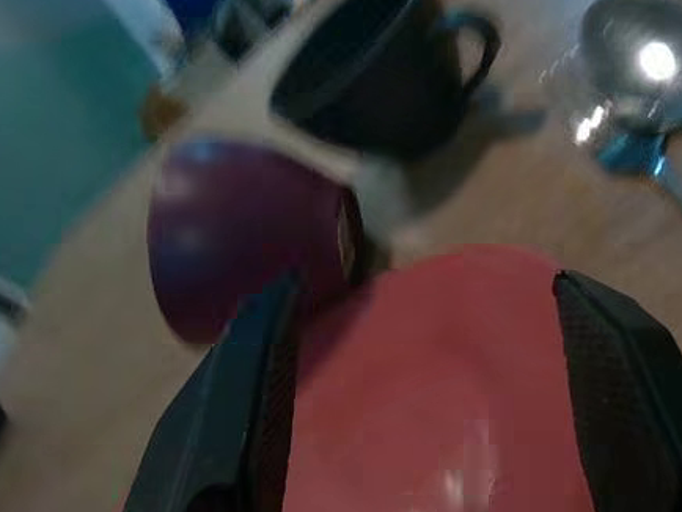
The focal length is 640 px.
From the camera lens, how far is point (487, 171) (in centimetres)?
23.9

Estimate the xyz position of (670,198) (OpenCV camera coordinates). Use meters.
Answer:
(0.091, -0.016, 0.174)

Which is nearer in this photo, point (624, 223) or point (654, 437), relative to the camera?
point (654, 437)

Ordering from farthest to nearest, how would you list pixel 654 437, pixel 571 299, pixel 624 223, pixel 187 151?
pixel 187 151, pixel 624 223, pixel 571 299, pixel 654 437

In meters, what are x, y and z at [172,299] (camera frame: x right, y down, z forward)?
(-0.062, 0.015, 0.240)

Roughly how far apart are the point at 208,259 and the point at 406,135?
0.318ft

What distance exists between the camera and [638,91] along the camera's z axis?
0.639 ft

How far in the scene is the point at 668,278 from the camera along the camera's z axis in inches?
6.30

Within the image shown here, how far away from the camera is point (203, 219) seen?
0.765 ft

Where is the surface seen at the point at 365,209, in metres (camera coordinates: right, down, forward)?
(0.011, -0.021, 0.283)

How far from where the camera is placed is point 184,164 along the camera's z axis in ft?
0.789

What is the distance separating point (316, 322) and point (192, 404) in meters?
0.170

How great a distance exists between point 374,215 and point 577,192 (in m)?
0.096

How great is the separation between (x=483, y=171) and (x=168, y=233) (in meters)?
0.118

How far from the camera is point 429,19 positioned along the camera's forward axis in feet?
0.794

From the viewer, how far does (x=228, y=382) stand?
0.080 metres

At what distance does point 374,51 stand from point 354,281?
9.1 centimetres

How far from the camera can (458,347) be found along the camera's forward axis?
0.197 m

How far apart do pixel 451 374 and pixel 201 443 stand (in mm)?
131

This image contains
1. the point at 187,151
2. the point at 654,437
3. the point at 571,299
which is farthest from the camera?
the point at 187,151

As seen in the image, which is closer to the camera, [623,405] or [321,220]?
[623,405]

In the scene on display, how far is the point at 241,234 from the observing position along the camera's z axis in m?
0.237

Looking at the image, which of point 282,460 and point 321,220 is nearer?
point 282,460
